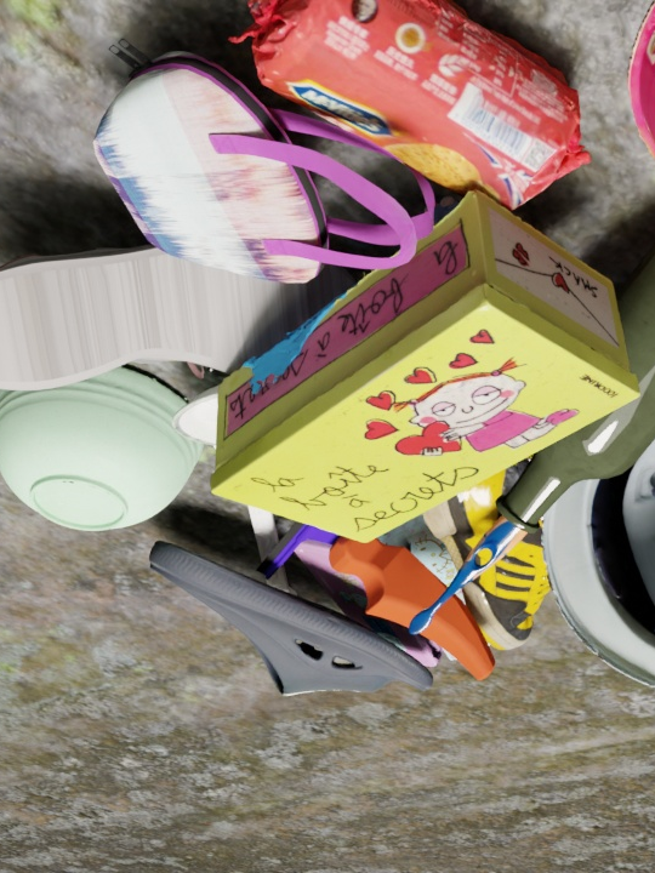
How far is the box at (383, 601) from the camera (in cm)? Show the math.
Opposite edges: (298, 547), (490, 674)
True span across the line of sight ≈ 20.0 cm
Apparent span = sqrt((490 - 298)^2 + (674 - 547)^2) = 230 px
Focal length ≈ 1110 px
Distance = focal length * true span / apparent span = 1110 * 20.0 / 230 = 96.5 cm
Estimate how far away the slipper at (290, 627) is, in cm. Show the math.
Opposite edges: (149, 562), (432, 681)
True span across the line of sight ≈ 25.6 cm
Apparent span = sqrt((432 - 149)^2 + (681 - 562)^2) = 307 px
Distance = focal length * true span / apparent span = 1110 * 25.6 / 307 = 92.6 cm
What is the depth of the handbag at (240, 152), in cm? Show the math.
Opposite edges: (106, 109), (408, 262)
True span across the line of sight ≈ 16.7 cm
Apparent span = sqrt((408 - 106)^2 + (262 - 109)^2) = 339 px
Distance = focal length * true span / apparent span = 1110 * 16.7 / 339 = 54.7 cm
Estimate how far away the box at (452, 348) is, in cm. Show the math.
Opposite edges: (268, 512), (590, 266)
True span across the line of sight ≈ 22.4 cm
Apparent span = sqrt((590 - 268)^2 + (512 - 266)^2) = 405 px
Distance = focal length * true span / apparent span = 1110 * 22.4 / 405 = 61.4 cm
